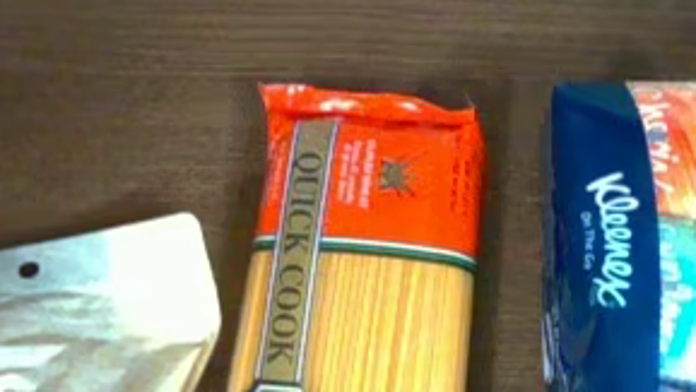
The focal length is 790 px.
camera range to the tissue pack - 22 cm.
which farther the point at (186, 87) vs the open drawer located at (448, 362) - Not in frame.
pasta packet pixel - (352, 390)
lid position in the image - Not in the image.
